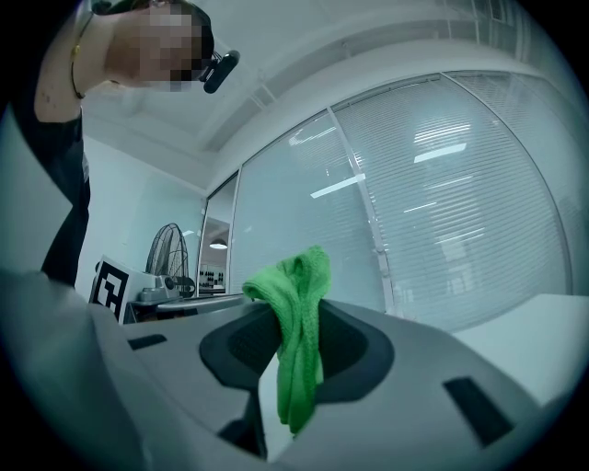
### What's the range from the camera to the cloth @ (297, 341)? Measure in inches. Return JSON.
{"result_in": 4}

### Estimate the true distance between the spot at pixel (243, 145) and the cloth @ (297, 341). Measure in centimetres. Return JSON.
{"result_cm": 197}

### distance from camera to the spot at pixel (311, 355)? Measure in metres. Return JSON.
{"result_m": 0.09}

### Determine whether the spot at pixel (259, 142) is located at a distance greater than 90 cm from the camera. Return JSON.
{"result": true}

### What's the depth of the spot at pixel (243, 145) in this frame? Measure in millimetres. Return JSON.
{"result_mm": 1499}

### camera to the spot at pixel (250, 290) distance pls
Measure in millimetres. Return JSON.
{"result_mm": 96}

